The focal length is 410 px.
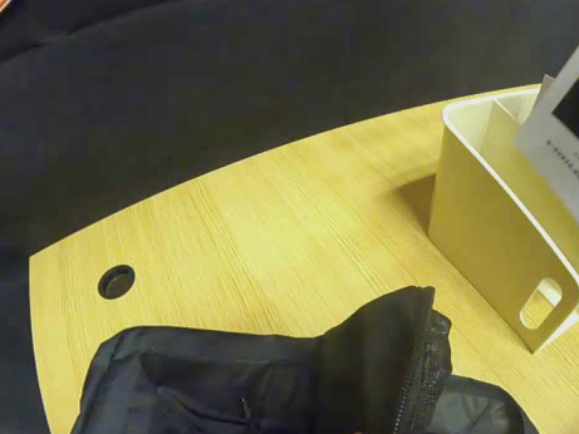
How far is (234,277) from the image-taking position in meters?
0.467

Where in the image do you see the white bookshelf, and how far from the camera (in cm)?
(495, 220), 34.4 cm

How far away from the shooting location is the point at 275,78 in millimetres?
520

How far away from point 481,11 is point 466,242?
1.495ft

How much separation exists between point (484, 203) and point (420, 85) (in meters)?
0.377

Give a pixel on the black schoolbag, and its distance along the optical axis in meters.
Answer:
(219,414), 0.311 meters

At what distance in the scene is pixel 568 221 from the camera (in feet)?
1.106

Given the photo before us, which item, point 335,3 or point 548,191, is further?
point 335,3

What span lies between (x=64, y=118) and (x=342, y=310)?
42.0 centimetres

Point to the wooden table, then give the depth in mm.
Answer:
(269, 213), 536 mm

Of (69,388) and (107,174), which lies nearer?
(69,388)

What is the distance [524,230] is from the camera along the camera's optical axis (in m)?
0.306

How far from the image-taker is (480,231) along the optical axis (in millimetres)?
375

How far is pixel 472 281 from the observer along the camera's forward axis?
0.419m

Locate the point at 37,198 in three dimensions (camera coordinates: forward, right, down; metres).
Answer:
(0.481, -0.353, -0.045)

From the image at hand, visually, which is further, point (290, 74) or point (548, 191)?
point (290, 74)

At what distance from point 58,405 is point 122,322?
14.4 cm

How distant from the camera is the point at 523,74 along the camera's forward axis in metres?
0.628

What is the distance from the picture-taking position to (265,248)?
1.619 feet

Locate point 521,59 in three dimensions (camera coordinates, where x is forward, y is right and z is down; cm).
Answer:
(59.6, 39.6, -35.1)
